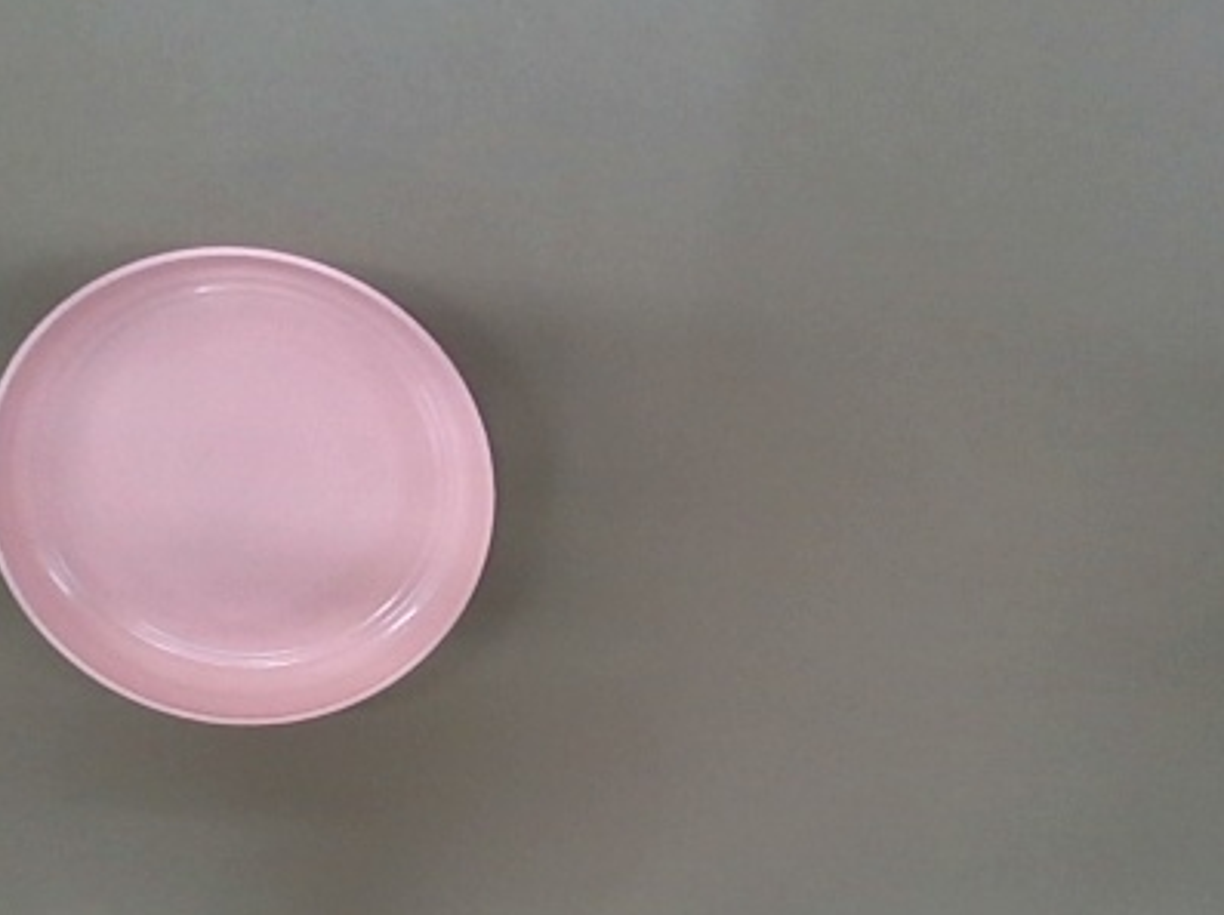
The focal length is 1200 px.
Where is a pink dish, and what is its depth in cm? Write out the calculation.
Location: (238, 482)
Opposite edges: (237, 251), (237, 722)
Apparent size = 722 - 251 = 471 px
Actual size: about 19.6 cm
Depth = focal length * actual size / apparent size = 1200 * 19.6 / 471 = 49.9 cm
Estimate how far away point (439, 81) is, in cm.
42.7
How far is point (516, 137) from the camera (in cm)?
43.7
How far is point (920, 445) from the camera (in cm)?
50.0
